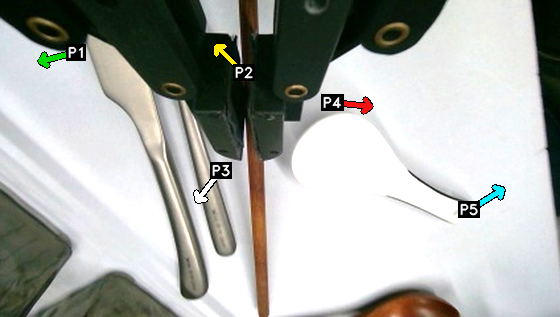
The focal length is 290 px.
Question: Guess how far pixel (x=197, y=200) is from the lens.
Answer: 0.159 m

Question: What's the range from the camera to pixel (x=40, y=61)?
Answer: 0.119 m

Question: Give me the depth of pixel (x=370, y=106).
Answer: 0.146 m

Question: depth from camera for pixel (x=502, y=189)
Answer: 0.183 m

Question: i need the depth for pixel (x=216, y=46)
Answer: 0.074 m

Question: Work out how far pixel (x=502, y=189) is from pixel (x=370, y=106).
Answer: 0.114 m

